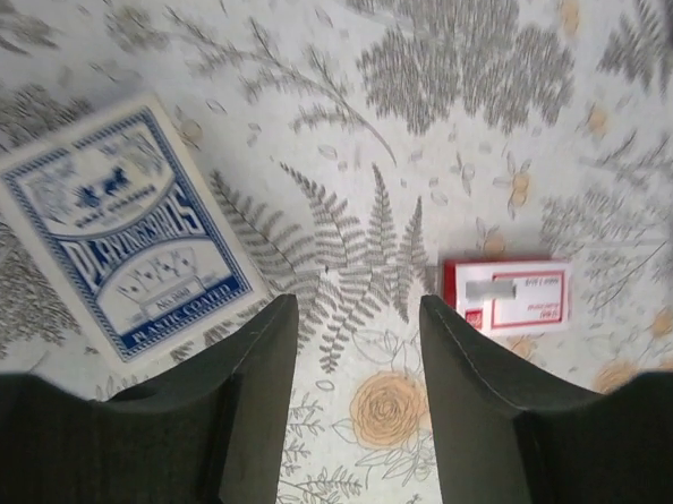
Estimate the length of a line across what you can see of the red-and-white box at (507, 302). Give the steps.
Physical span: about 3.7 cm
Edges: (507, 261), (507, 334)
Span in pixels = 334 - 261 = 73 px
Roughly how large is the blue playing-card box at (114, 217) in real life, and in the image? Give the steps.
Physical span: about 8.9 cm
Edges: (63, 129), (185, 341)
Span in pixels = sqrt((185 - 63)^2 + (341 - 129)^2) = 245 px
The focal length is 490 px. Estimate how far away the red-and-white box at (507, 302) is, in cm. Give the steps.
Distance from the camera = focal length * physical span / span in pixels = 490 * 3.7 / 73 = 24.8 cm
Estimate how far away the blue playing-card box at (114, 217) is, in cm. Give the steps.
Distance from the camera = focal length * physical span / span in pixels = 490 * 8.9 / 245 = 17.8 cm
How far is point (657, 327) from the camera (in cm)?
29.6
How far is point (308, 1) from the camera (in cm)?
21.3
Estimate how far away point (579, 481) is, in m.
0.047
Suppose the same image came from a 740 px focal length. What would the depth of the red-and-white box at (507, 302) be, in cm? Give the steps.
Distance from the camera = focal length * physical span / span in pixels = 740 * 3.7 / 73 = 37.5 cm
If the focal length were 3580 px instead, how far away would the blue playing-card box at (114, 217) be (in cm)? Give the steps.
Distance from the camera = focal length * physical span / span in pixels = 3580 * 8.9 / 245 = 130.0 cm
